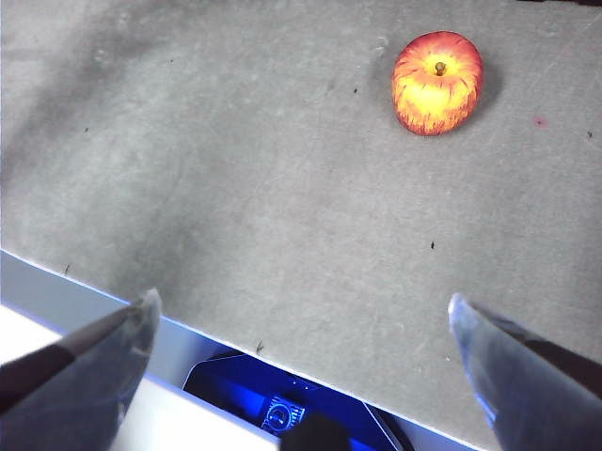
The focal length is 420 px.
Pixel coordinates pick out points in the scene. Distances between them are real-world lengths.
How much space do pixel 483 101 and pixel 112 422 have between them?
359mm

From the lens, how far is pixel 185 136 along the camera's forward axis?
17.01 inches

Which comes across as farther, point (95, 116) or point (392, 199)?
point (95, 116)

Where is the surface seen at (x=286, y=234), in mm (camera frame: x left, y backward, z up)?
(19, -372, -9)

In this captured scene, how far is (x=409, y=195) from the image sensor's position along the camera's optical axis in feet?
1.162

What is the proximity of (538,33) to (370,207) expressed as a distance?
0.211m

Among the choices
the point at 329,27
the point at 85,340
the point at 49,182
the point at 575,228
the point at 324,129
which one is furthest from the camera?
the point at 49,182

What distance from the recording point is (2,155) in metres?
0.494

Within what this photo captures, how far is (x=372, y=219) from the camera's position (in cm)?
35.7

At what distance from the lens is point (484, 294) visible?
31.6cm

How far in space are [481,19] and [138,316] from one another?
40.1cm

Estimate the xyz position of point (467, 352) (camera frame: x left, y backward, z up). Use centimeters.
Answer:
(-4.5, -12.2, -3.7)

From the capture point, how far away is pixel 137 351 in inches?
4.49

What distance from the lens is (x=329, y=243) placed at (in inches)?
14.16

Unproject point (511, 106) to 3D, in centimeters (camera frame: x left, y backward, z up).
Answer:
(-16.9, -35.5, 9.8)

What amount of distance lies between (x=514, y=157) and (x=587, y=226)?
2.93 inches

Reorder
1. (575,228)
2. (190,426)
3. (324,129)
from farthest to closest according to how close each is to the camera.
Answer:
(324,129) → (190,426) → (575,228)

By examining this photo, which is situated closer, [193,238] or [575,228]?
[575,228]

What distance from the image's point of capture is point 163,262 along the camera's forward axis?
15.52 inches

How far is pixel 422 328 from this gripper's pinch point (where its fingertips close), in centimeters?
21.2

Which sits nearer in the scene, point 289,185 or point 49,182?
point 289,185

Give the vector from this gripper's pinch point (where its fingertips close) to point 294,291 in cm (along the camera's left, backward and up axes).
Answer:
(1.1, -22.1, -3.1)

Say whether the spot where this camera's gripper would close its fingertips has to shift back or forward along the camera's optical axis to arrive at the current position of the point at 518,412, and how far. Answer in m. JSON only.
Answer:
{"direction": "back", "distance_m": 0.033}

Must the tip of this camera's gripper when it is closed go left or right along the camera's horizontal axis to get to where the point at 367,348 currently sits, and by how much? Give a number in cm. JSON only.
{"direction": "right", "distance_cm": 4.5}

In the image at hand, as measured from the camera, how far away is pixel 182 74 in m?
0.459

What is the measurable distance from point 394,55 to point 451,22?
2.33 inches

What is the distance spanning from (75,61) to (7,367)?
52.9cm
